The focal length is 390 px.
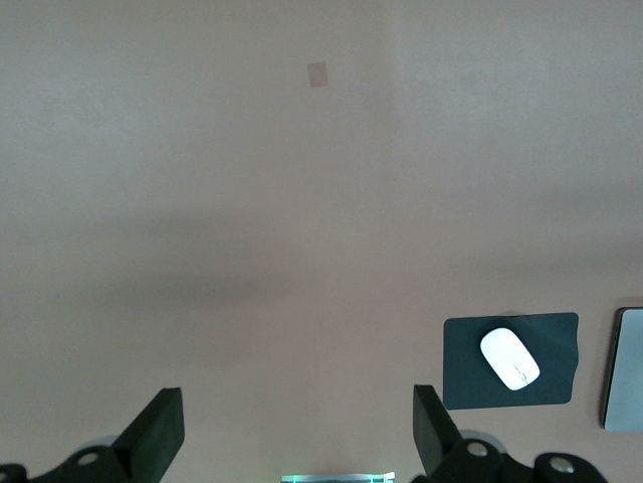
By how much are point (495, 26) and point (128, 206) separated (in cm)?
54.8

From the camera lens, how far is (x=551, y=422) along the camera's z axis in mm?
635

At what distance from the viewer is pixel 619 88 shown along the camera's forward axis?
506 millimetres

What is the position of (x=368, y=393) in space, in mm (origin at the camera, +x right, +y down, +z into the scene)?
(70, 237, 624)

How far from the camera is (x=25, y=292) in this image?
58.5 centimetres

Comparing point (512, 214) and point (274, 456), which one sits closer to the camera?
point (512, 214)

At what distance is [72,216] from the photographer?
556 mm

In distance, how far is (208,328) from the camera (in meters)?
0.598

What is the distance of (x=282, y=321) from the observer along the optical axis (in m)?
0.594

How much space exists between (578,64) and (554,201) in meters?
0.178

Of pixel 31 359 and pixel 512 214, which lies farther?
pixel 31 359

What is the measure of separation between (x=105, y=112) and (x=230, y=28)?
0.660ft

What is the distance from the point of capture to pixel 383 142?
528 millimetres

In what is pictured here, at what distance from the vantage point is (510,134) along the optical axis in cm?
52.3

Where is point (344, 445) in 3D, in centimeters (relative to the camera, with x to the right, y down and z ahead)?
(3.3, 33.3, 64.9)

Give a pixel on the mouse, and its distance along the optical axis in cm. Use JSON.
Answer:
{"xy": [509, 359], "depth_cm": 58.5}

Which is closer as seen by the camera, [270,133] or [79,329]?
[270,133]
